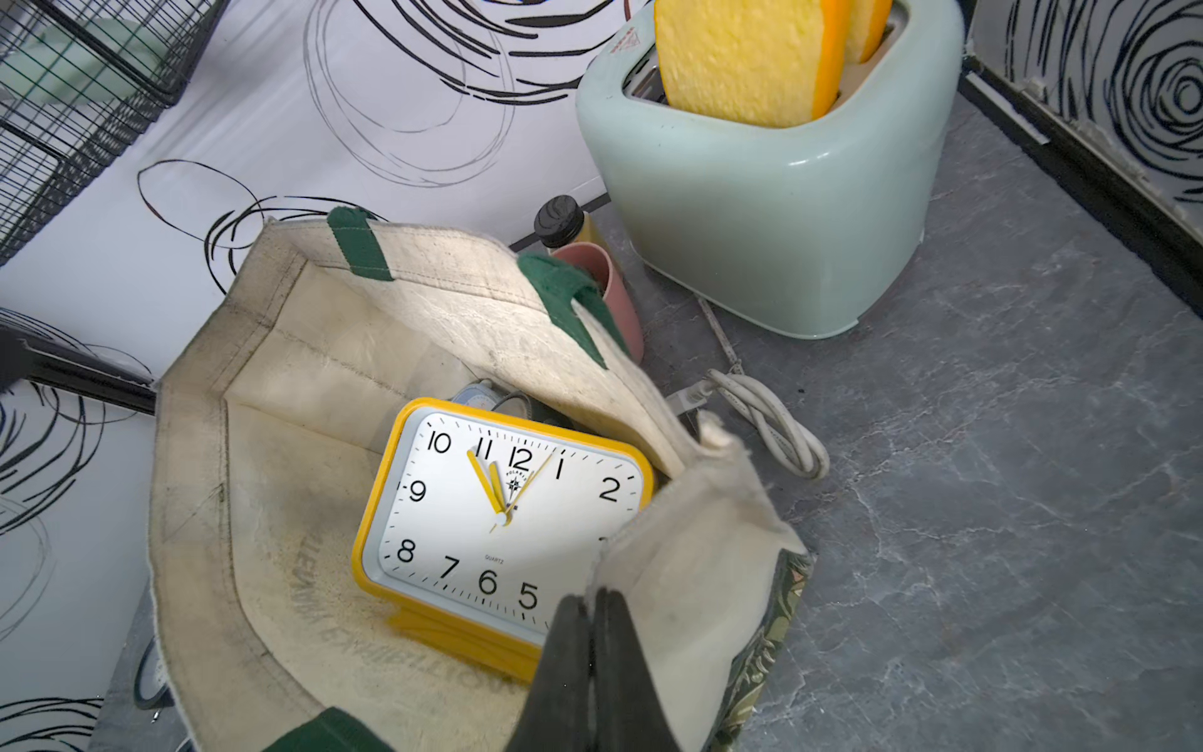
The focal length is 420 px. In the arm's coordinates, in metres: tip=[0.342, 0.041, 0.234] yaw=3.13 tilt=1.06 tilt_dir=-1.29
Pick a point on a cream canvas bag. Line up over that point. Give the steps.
Cream canvas bag: at (365, 317)
Spot straight below the gripper: (747, 630)
Offset right in the image ~ -0.225 m
Offset up in the image ~ 0.192 m
Image right, in the arm's axes = (cos(yaw), sin(yaw)) = (cos(3.13), sin(3.13)) = (-1.000, 0.012)
Image up, in the arm's axes = (-sin(yaw), cos(yaw)) = (-0.012, -1.000)
Move = offset right * image right + offset up * image up = -0.225 * (-1.000, 0.012) + 0.192 * (-0.012, -1.000) = (0.223, -0.195) m
Goal = tip + move = (0.342, 0.041) + (0.223, -0.195) = (0.565, -0.154) m
Length of the move = sqrt(0.223**2 + (-0.195)**2) = 0.296 m
Lined up before moving (within 0.02 m)? 0.296 >= 0.02, so no
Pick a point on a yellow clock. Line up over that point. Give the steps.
Yellow clock: at (503, 497)
Spot straight below the gripper: (747, 630)
Offset right in the image ~ -0.093 m
Offset up in the image ~ 0.054 m
Image right, in the arm's axes = (cos(yaw), sin(yaw)) = (cos(3.13), sin(3.13)) = (-1.000, 0.012)
Image up, in the arm's axes = (-sin(yaw), cos(yaw)) = (-0.012, -1.000)
Move = offset right * image right + offset up * image up = -0.093 * (-1.000, 0.012) + 0.054 * (-0.012, -1.000) = (0.092, -0.055) m
Goal = tip + move = (0.342, 0.041) + (0.092, -0.055) = (0.434, -0.014) m
Length of the move = sqrt(0.092**2 + (-0.055)**2) = 0.107 m
Lined up before moving (within 0.02 m)? 0.107 >= 0.02, so no
